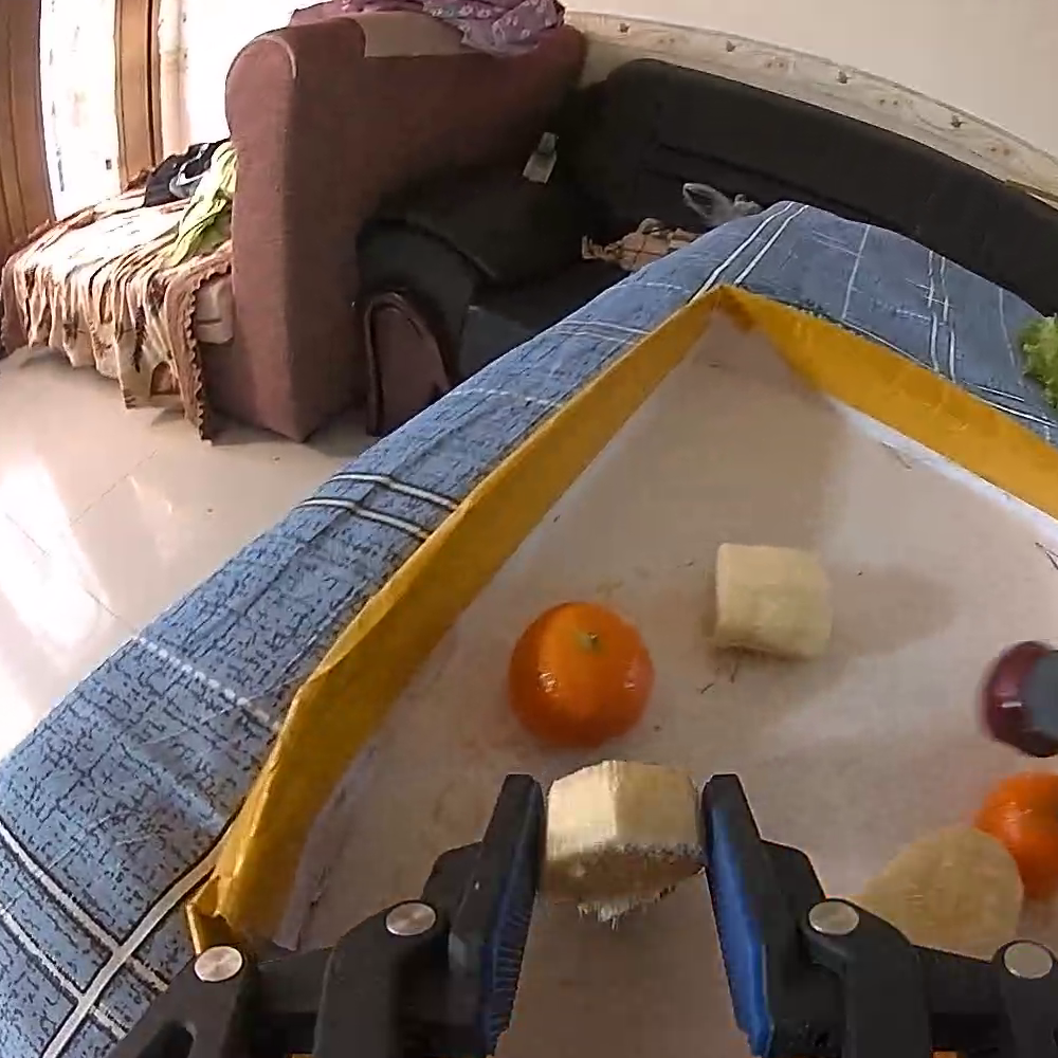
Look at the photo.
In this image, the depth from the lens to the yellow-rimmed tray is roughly 15.6 cm.
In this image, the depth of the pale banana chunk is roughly 10.0 cm.
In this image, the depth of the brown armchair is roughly 96.7 cm.
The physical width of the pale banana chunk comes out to 2.6 cm.
